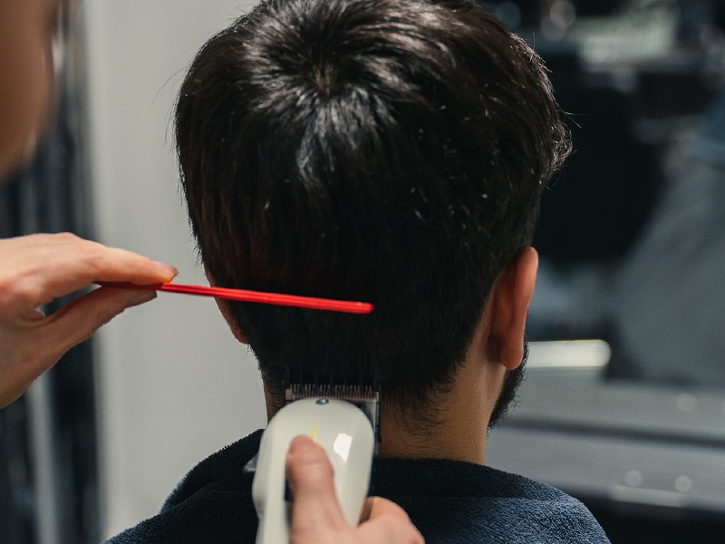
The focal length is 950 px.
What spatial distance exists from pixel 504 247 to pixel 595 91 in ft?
4.41

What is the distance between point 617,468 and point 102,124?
0.87 m

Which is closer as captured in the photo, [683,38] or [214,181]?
[214,181]

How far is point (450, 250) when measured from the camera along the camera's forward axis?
2.04ft

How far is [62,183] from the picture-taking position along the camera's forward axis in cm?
134

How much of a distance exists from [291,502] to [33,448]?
1.04 m

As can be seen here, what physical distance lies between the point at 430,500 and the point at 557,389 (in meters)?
0.97

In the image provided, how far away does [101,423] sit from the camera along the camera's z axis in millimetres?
1436

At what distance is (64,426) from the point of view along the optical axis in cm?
143

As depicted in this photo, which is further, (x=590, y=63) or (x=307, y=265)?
(x=590, y=63)

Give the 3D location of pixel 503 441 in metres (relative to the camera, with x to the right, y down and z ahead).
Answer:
(0.21, 0.26, 1.45)

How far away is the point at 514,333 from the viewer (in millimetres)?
682

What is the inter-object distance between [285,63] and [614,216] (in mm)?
1321

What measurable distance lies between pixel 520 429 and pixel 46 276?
0.97 m

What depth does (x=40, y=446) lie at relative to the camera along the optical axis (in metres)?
1.44

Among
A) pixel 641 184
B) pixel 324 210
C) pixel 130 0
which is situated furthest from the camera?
pixel 641 184

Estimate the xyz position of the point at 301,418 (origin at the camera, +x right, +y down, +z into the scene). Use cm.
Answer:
(-4, 9, 57)

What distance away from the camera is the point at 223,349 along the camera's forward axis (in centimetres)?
131

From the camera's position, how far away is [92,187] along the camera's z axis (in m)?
1.35

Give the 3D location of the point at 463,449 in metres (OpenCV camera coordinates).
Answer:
(0.08, 0.13, 0.71)

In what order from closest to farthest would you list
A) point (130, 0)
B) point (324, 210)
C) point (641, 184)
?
point (324, 210)
point (130, 0)
point (641, 184)

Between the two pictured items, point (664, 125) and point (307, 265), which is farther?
point (664, 125)

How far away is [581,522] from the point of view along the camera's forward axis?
0.69 m
